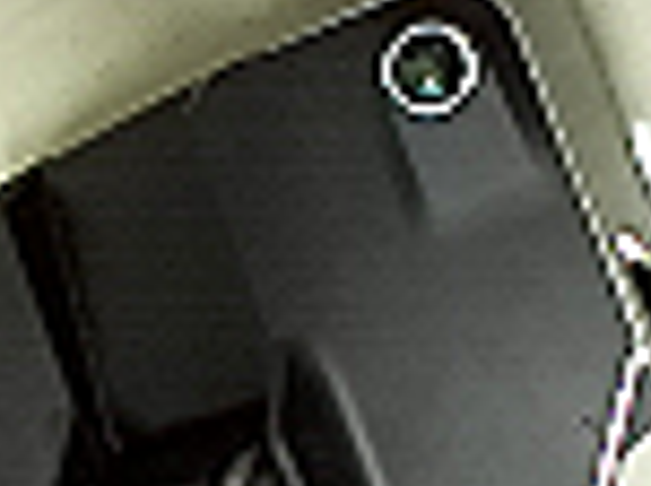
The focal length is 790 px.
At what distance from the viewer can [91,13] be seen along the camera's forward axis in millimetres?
862

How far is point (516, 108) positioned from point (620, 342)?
0.492ft

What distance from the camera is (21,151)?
0.944m

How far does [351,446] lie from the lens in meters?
0.524

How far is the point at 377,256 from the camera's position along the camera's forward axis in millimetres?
503

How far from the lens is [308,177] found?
0.513 metres

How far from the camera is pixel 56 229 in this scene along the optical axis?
659mm

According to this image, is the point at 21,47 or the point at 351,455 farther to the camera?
the point at 21,47

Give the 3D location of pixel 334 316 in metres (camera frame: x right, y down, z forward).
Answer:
(0.006, 0.049, 0.520)

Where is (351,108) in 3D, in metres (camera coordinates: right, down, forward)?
(0.016, -0.085, 0.493)

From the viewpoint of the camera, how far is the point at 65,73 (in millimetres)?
895

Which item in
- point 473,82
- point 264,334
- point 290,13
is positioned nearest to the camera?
point 473,82

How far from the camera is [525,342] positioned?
1.565 feet

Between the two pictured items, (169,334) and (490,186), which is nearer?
(490,186)

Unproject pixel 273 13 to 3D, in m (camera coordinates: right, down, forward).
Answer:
(-0.053, -0.233, 0.790)

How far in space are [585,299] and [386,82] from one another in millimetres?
175

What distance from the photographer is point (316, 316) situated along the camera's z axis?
1.722ft

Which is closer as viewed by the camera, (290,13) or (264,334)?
(264,334)

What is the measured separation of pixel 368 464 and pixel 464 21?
11.39 inches

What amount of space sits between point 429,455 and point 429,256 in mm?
131

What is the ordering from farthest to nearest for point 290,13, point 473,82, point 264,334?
1. point 290,13
2. point 264,334
3. point 473,82

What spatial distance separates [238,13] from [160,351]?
1.222ft

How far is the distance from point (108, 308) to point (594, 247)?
38.8cm
